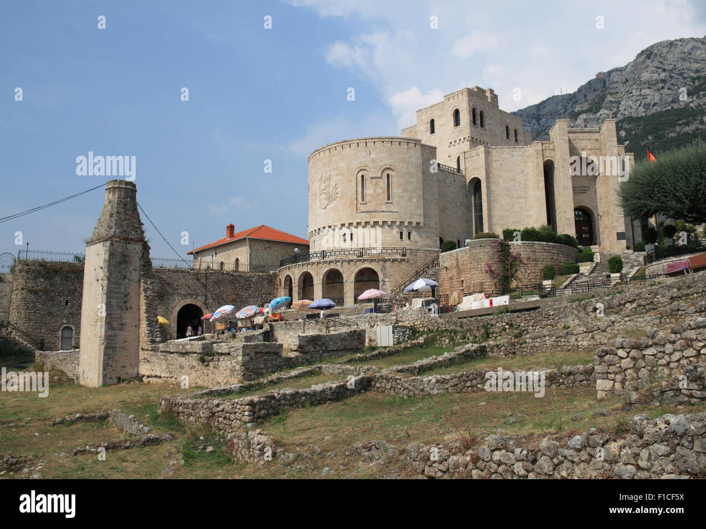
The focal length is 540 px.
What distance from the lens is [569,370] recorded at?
11.2 metres

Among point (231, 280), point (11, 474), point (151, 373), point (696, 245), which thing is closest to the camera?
point (11, 474)

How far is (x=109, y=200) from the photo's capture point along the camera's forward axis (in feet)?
72.7

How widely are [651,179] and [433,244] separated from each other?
15683mm

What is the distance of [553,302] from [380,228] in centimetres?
2307

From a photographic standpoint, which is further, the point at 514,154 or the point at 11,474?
the point at 514,154

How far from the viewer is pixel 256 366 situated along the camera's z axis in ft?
53.1

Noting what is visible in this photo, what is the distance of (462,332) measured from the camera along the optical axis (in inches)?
755

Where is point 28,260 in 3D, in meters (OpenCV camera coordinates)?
(-19.12, -0.24, 31.93)

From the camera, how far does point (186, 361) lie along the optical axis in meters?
18.6

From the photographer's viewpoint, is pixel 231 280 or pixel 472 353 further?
pixel 231 280

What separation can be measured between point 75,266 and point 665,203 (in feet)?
114

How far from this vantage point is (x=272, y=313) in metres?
30.2

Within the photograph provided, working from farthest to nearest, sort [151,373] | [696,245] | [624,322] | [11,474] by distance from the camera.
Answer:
[696,245], [151,373], [624,322], [11,474]

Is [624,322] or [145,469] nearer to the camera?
[145,469]

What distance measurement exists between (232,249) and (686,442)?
45538mm

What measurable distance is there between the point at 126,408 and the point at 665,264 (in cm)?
2536

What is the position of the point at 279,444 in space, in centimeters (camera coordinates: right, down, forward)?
(-125, 305, 922)

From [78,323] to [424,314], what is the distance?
22.2m

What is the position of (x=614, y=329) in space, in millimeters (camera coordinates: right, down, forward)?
(6835, 1698, 14190)

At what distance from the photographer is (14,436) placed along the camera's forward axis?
480 inches

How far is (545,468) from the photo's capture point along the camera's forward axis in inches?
233

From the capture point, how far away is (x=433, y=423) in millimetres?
9637
